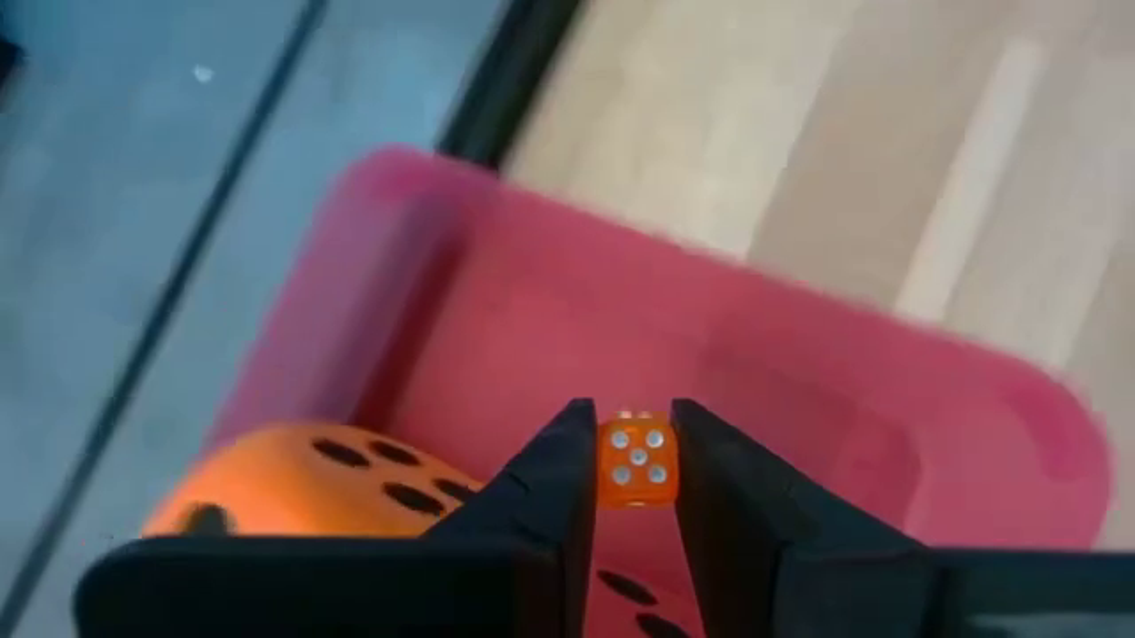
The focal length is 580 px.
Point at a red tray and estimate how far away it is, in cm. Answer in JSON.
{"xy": [852, 383], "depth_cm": 17.2}
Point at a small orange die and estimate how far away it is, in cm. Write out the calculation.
Pixel: (634, 454)
Opposite edges: (637, 413), (637, 505)
Size in pixels = 505 - 413 = 92 px
Actual size ≈ 1.5 cm
Depth = focal length × actual size / size in pixels = 580 × 1.5 / 92 = 9.5 cm
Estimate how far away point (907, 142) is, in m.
0.184
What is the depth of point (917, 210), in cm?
17.8
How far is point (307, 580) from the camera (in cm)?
3.6
